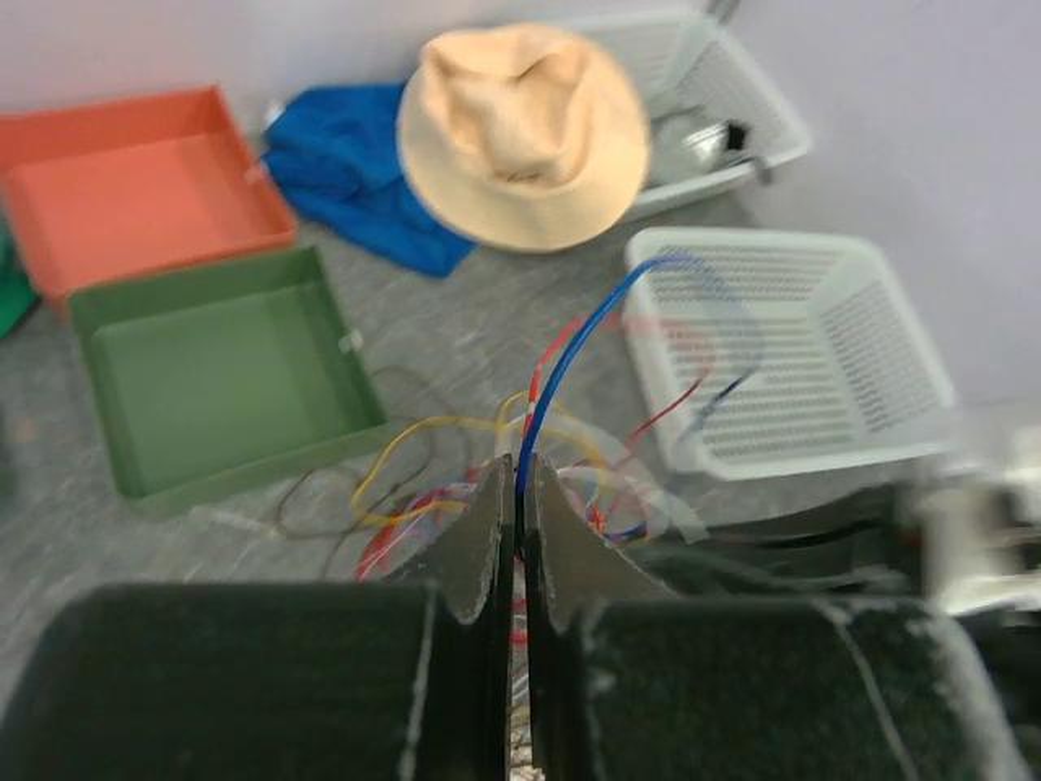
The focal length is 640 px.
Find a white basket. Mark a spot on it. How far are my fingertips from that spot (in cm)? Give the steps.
Where the fingertips would meet: at (522, 472), depth ≈ 14.9 cm
White basket: at (851, 389), depth ≈ 76.0 cm
Ahead = object depth − fingertip depth = 76.0 − 14.9 = 61.1 cm
Right of the fingertips ≈ 38.7 cm
Down from the fingertips ≈ -2.3 cm
Straight-line distance = √(ahead² + right² + down²) = √(61.1² + 38.7² + (-2.3)²) = 72.4 cm
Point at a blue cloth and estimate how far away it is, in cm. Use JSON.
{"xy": [334, 163], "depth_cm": 63.1}
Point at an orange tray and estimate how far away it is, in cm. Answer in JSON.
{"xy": [139, 186], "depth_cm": 59.8}
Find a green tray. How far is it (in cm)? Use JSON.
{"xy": [230, 381], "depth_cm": 54.8}
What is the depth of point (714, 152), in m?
0.753
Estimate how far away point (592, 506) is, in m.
0.605
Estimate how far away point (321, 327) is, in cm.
59.1
